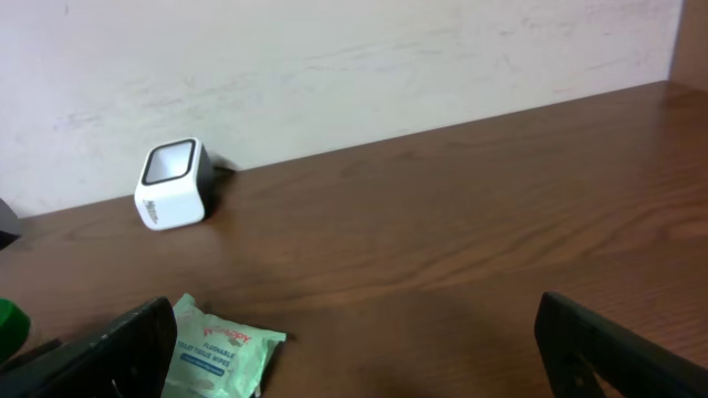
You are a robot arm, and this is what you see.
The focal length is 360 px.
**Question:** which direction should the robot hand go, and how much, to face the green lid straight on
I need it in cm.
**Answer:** left 25.6 cm, then down 13.9 cm

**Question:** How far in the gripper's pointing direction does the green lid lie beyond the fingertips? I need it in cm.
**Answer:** 13.1 cm

